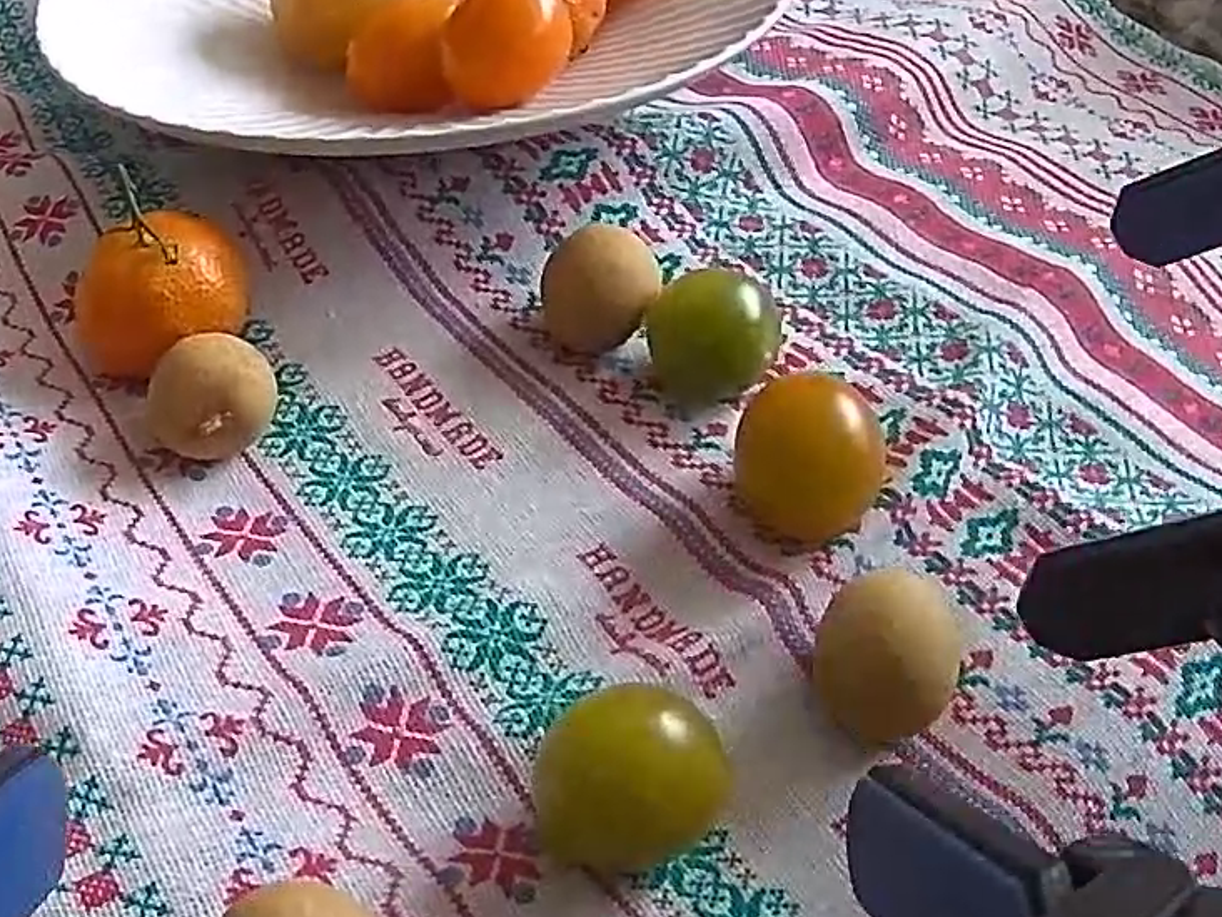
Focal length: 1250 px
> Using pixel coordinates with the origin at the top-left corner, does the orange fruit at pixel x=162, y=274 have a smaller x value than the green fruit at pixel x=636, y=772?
Yes
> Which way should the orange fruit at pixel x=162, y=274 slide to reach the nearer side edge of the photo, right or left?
Left
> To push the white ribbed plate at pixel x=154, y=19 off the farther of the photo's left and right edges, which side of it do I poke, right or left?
Left
